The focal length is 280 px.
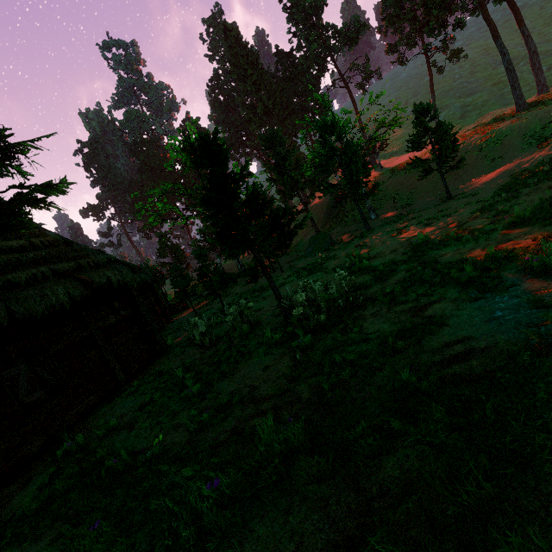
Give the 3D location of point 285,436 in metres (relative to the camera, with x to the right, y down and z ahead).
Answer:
(0.11, 1.73, 2.97)

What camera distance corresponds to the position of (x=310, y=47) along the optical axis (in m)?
38.8

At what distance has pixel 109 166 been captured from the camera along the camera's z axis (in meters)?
61.2

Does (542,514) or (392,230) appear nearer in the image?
(542,514)

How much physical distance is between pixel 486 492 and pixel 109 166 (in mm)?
75224

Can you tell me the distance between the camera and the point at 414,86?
227 ft

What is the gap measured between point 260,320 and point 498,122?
27879 millimetres

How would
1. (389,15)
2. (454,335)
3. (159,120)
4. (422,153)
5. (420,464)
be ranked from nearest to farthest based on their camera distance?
(420,464) < (454,335) < (422,153) < (389,15) < (159,120)

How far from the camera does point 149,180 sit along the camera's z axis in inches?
2232

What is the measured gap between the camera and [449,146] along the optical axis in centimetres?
1598

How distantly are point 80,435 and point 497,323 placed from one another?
8016 millimetres

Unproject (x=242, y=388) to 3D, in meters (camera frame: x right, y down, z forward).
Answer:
(-0.68, 2.29, 5.62)

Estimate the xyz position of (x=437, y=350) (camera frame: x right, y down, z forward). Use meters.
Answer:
(2.32, 1.07, 3.95)

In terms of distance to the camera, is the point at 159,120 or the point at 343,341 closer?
the point at 343,341

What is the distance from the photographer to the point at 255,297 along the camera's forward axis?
15320 millimetres

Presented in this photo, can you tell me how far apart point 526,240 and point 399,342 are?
4532 millimetres

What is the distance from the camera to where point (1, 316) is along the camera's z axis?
6.36m

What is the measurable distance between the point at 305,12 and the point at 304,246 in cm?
3822

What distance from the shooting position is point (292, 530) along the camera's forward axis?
1.88 meters

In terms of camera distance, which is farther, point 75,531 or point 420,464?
point 75,531

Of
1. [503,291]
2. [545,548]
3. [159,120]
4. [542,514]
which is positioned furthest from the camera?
[159,120]

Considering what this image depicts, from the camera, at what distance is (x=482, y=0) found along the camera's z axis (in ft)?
73.1

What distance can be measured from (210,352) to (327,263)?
899cm
